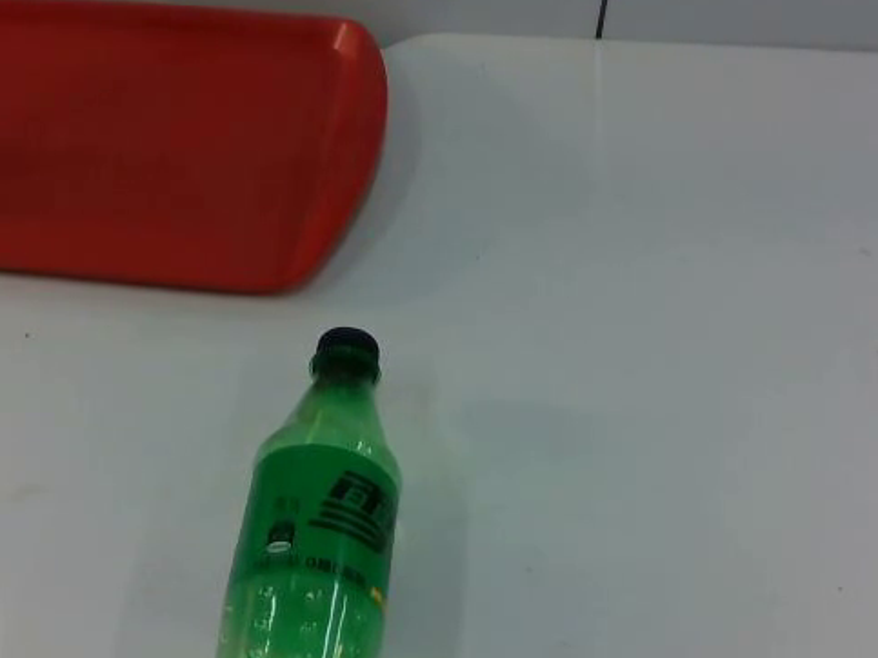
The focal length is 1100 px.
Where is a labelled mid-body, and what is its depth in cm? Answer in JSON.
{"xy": [331, 504], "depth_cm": 41.2}
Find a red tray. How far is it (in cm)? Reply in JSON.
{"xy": [166, 159], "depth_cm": 64.2}
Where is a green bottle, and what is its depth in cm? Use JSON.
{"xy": [319, 578], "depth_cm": 39.0}
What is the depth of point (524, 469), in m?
0.495
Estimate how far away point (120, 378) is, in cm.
53.4
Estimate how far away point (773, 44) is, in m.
0.721
